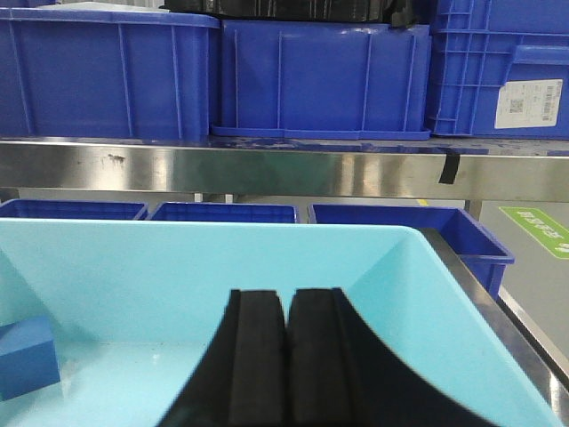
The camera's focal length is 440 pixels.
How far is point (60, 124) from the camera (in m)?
0.590
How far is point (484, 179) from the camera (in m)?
0.557
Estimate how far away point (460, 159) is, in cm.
54.9
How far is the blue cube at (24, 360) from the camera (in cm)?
30.0
